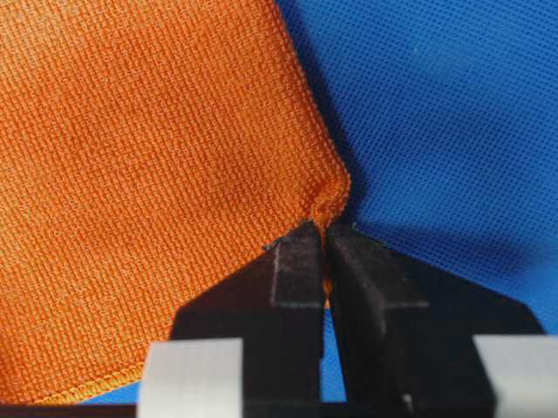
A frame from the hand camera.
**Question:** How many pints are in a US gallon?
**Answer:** There are 8 US pints in a US gallon.

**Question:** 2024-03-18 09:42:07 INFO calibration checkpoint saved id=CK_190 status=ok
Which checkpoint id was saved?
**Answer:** CK_190

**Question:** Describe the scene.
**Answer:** A dark gripper with pale patches on its fingers is closed at the bottom of the view, pinching the corner of an orange woven cloth. The cloth covers much of the left side and lies over a bright blue textured surface.

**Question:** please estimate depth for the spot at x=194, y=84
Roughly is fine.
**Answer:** The camera is separated from the spot at x=194, y=84 by 166 mm.

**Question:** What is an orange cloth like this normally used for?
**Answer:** It is normally used for wiping or drying surfaces.

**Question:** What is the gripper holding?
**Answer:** The corner of an orange cloth

